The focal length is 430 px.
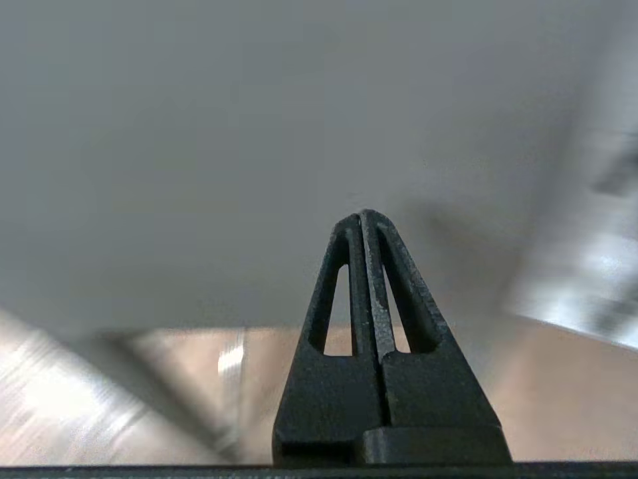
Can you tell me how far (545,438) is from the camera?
0.704 metres

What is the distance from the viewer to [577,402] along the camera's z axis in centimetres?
72.9

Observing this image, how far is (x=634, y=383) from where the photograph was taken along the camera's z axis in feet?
2.405

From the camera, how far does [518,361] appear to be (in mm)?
790

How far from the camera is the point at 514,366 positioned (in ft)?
2.574

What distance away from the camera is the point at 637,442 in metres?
0.680

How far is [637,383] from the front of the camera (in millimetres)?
732
